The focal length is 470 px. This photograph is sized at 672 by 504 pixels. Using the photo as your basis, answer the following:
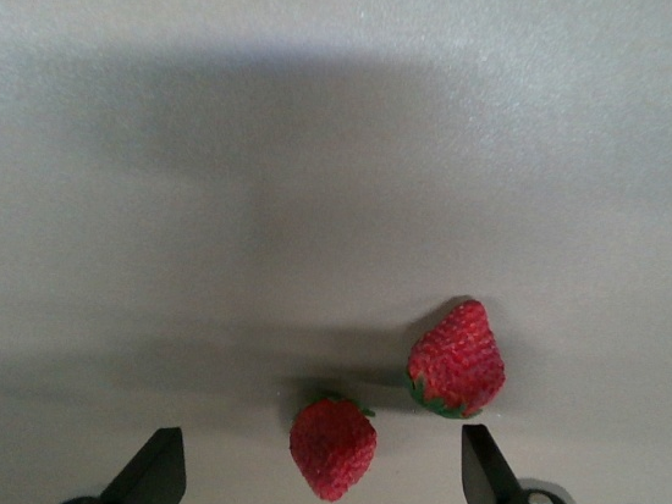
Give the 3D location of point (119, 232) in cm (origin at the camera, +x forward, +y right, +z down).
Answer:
(16.2, -7.3, -0.6)

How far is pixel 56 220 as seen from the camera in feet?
0.531

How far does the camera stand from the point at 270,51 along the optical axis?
0.140 meters

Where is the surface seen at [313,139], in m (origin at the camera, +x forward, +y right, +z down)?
(0.147, -0.007, -0.035)

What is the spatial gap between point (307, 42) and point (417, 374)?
0.107 meters

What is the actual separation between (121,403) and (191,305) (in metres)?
0.053

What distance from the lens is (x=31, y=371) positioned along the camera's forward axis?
0.598ft

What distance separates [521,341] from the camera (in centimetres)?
16.4

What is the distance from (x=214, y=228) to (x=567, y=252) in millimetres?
117

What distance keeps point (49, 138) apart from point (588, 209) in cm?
17.3

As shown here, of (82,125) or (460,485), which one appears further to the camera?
(460,485)

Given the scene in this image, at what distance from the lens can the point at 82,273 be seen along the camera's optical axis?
16.8 centimetres

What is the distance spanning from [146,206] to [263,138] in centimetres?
4.6

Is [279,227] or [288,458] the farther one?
[288,458]

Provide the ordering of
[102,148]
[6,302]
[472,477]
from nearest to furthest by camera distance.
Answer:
[472,477] → [102,148] → [6,302]

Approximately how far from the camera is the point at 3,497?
20.3 centimetres

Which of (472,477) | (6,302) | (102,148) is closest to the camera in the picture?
(472,477)

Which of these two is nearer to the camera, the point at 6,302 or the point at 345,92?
the point at 345,92

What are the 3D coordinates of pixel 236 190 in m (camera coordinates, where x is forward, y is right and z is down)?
(0.154, -0.032, -0.020)

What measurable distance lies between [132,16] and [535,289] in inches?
5.96

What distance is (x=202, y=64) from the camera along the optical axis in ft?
0.468

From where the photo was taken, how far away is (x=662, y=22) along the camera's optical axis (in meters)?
0.129

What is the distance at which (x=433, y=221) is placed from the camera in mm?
152
